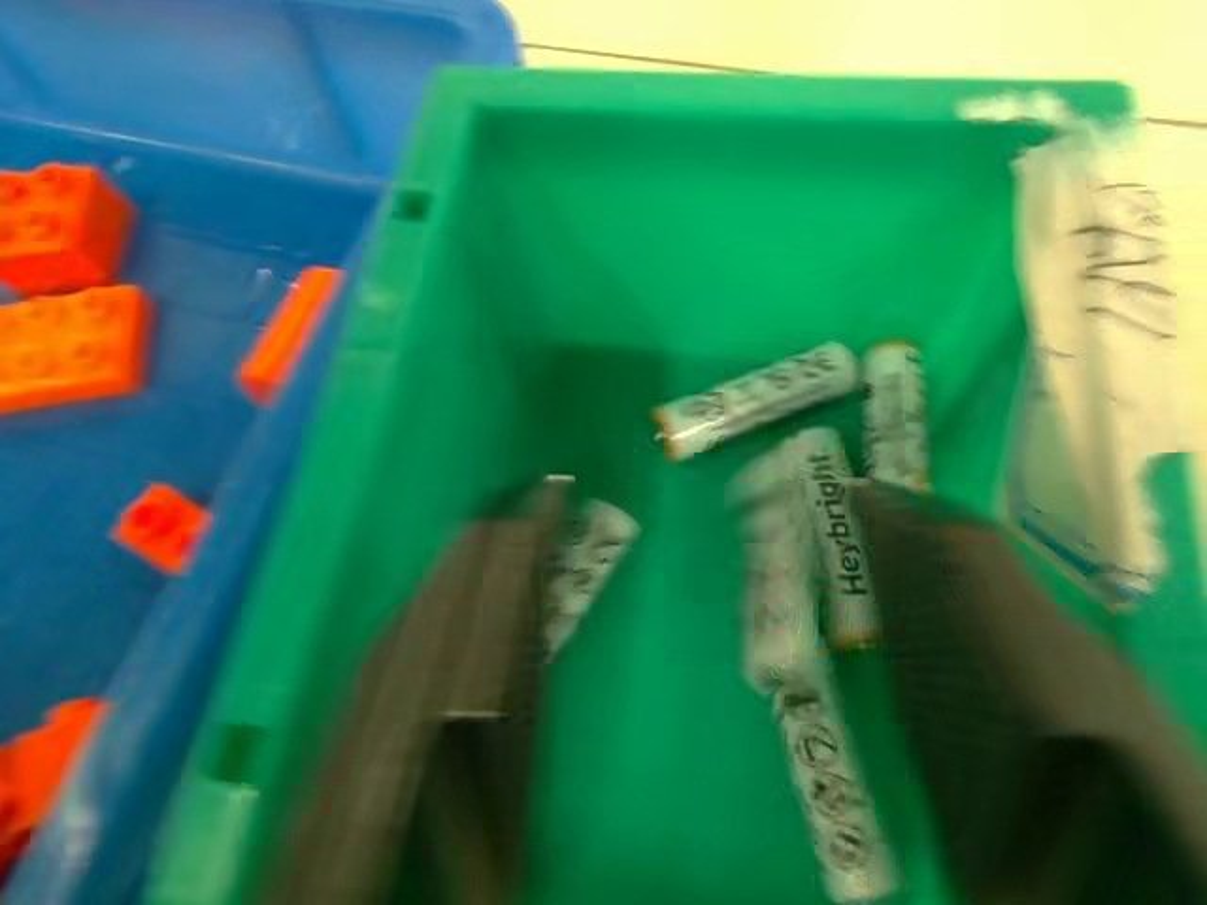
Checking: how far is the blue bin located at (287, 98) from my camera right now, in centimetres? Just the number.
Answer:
20.4
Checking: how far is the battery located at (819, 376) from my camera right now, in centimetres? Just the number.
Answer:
18.2
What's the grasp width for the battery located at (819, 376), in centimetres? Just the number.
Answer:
1.3
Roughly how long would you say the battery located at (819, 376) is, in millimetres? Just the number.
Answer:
52
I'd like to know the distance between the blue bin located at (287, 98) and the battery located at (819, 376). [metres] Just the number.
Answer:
0.162
